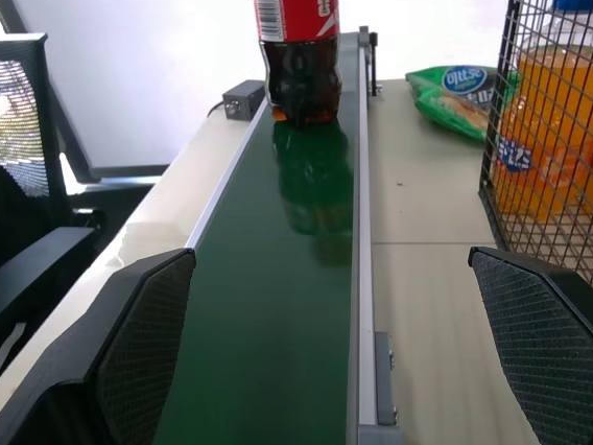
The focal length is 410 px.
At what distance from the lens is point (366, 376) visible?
14.5 centimetres

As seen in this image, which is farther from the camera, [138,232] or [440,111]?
[440,111]

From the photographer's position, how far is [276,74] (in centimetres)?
31.1

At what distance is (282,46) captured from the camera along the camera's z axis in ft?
0.963

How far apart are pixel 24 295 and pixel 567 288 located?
0.563 m

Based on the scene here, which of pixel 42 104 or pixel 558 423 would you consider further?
pixel 42 104

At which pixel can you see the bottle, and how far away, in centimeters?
(297,40), 28.8 centimeters

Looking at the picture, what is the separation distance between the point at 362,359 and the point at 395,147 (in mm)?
332

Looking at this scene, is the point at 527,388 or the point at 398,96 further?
the point at 398,96

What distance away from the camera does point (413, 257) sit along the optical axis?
0.300 meters

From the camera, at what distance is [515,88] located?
0.927ft

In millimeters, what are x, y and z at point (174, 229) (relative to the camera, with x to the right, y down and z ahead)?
(-107, 6, 363)

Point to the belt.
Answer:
[275, 303]

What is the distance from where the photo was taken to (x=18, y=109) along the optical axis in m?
0.687

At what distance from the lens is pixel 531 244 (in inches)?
11.60

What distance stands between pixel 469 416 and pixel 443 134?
33.2 cm

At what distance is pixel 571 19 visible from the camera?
0.240 m

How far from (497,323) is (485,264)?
1.3cm

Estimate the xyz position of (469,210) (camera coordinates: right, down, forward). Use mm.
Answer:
(142, -10, 340)
